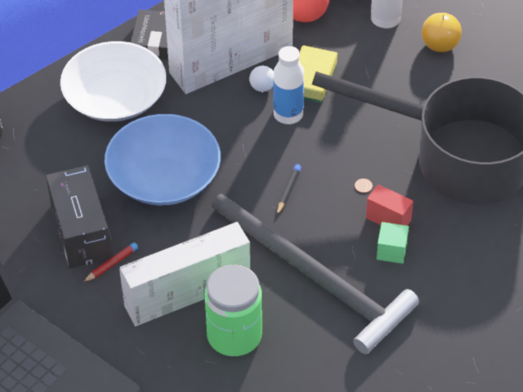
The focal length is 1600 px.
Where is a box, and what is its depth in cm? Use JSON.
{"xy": [78, 216], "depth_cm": 224.0}
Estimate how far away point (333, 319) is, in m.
2.21
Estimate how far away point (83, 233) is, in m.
2.22
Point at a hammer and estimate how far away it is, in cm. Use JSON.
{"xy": [324, 277], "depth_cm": 223.0}
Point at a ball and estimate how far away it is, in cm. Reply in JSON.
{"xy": [261, 78], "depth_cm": 245.4}
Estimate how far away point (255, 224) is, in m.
2.29
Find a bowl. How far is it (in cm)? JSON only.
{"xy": [113, 81], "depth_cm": 249.4}
